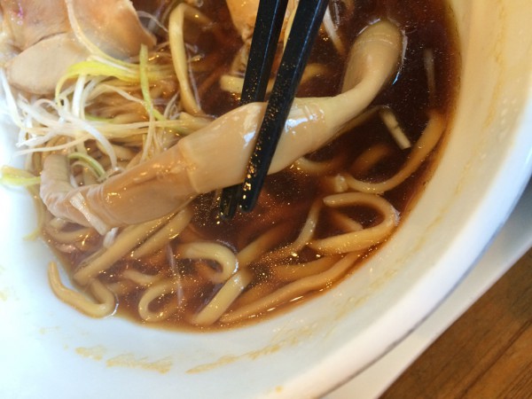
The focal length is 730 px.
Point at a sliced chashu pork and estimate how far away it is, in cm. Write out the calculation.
Position in the image: (45, 63)
Endpoints: (11, 83), (79, 43)
Apparent size = sqrt((79 - 11)^2 + (83 - 43)^2) = 79 px
Physical size ≈ 3.3 cm
Depth = focal length * physical size / apparent size = 730 * 3.3 / 79 = 30.5 cm
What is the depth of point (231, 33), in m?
0.315
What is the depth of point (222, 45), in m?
0.315
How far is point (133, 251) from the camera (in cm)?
29.4
